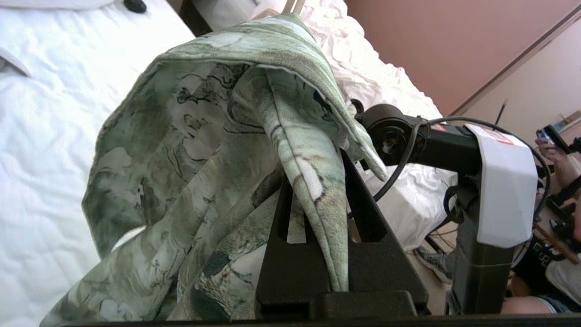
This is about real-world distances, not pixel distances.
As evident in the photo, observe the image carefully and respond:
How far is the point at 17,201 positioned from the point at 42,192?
0.033 m

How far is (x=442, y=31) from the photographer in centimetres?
268.7

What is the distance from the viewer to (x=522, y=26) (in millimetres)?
2460

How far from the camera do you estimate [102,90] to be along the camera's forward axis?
0.670 m

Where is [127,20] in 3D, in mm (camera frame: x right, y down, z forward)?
(-477, -433, 871)

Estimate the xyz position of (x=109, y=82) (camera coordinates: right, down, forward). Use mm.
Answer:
(-422, -199, 695)

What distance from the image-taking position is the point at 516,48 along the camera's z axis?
2.544m

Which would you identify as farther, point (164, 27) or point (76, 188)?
point (164, 27)

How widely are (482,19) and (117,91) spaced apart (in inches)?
117.96

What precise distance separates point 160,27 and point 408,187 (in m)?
1.051

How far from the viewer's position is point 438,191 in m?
1.219

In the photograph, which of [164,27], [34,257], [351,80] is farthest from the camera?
[351,80]

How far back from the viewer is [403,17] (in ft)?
9.081

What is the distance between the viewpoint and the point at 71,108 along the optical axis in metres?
0.600

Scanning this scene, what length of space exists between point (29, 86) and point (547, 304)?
182.1cm

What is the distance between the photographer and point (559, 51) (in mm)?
2623

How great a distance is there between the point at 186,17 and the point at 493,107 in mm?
3002

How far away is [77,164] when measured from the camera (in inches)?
21.01

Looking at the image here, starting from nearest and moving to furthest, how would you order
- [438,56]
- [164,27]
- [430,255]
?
[164,27] → [430,255] → [438,56]

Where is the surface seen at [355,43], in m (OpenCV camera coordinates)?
(0.334, -0.616, 1.469)

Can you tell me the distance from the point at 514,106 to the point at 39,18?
3638mm

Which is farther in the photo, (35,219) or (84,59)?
(84,59)

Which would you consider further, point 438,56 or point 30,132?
point 438,56
